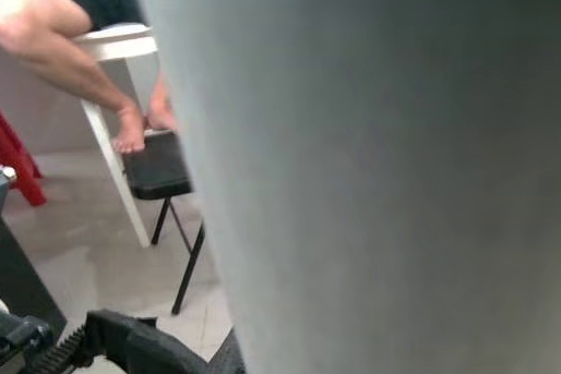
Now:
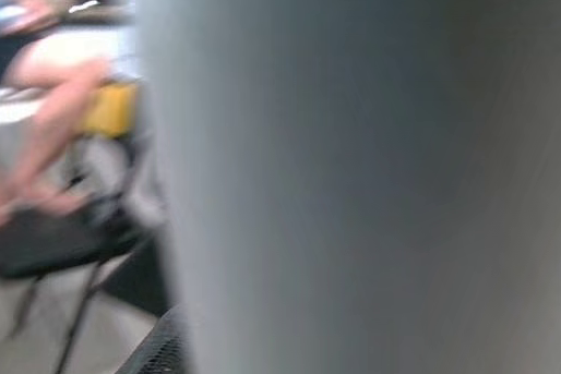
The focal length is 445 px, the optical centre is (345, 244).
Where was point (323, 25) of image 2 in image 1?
out of view
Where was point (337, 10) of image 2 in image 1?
out of view
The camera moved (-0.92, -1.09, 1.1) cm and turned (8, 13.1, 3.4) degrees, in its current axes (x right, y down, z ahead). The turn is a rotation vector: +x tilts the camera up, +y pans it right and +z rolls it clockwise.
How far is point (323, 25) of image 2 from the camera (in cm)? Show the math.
Same point in image 1: out of view, so can't triangulate
Depth by eye ≈ 4.4 cm
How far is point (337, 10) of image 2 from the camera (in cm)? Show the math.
Same point in image 1: out of view, so can't triangulate
Depth by eye ≈ 4.4 cm
